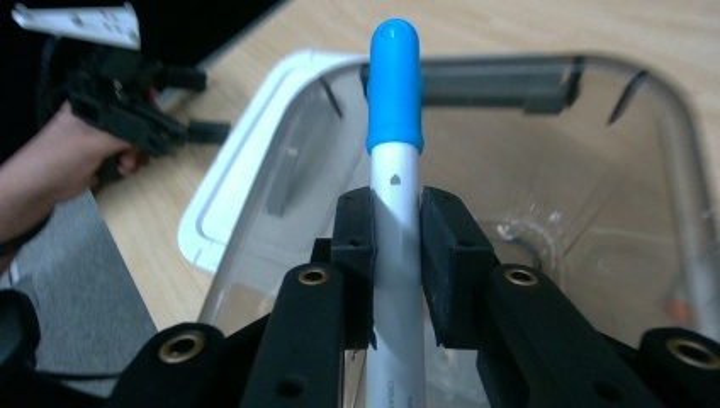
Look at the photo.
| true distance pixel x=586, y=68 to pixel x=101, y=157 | 38.5 cm. |
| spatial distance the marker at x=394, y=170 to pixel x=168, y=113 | 40.2 cm. |
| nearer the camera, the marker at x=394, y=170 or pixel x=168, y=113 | The marker at x=394, y=170. |
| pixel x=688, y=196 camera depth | 11.6 cm. |
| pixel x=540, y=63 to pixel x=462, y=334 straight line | 13.1 cm. |
